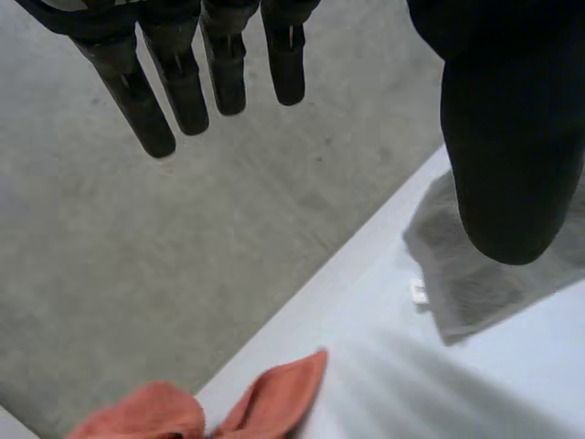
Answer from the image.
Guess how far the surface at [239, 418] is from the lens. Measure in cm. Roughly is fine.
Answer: Depth: 38 centimeters.
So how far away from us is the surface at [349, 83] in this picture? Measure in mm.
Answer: The camera is 713 millimeters from the surface at [349, 83].
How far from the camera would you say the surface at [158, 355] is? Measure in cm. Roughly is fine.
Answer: 62 centimeters from the camera.
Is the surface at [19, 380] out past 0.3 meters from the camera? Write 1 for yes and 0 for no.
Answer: 1
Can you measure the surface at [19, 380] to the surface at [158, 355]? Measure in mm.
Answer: Best guess: 214 millimeters.
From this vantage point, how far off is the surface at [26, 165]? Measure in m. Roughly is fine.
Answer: That's 0.58 meters.
